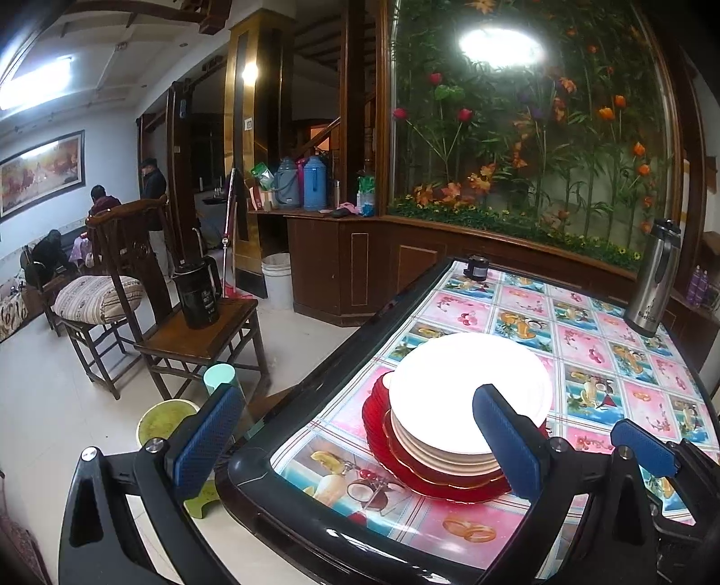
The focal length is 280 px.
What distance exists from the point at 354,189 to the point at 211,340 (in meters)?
1.220

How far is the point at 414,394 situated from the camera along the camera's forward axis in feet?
0.774

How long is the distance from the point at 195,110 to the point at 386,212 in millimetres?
3560

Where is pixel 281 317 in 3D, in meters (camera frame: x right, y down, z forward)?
(-0.542, 0.092, 1.942)

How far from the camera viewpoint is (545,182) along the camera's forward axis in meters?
1.090

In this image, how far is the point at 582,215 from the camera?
1.053 m

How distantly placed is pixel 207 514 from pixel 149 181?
9.395 ft

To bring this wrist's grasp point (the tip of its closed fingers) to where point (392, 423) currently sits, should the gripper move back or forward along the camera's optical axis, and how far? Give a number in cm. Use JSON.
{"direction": "forward", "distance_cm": 11.0}

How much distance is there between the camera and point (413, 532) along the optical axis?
179mm

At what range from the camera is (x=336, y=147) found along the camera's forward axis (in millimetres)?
1621

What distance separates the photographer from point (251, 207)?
6.209ft

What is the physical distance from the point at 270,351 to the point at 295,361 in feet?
0.606

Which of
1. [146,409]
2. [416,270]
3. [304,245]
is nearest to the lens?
[146,409]

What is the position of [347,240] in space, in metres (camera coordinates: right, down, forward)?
(-0.054, -0.377, 1.608)

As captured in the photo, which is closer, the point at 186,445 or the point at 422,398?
the point at 186,445

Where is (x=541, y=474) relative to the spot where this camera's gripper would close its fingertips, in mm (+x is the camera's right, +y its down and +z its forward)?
(52, 13, -77)

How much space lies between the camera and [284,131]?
1.886 m

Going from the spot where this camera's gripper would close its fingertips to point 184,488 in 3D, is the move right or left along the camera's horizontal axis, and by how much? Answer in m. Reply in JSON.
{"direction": "left", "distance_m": 0.050}

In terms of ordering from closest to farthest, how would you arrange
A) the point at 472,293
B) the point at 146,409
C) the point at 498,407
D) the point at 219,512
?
the point at 498,407, the point at 472,293, the point at 219,512, the point at 146,409

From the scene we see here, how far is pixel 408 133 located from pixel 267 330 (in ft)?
5.015

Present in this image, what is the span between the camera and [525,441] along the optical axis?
6.7cm

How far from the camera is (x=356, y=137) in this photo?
150.3 cm

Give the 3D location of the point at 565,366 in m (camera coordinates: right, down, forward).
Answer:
(0.359, 0.107, 0.371)

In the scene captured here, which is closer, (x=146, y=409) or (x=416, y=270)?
(x=146, y=409)

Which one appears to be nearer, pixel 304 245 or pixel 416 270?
pixel 416 270

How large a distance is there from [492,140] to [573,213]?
0.578 meters

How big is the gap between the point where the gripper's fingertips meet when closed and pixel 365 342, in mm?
323
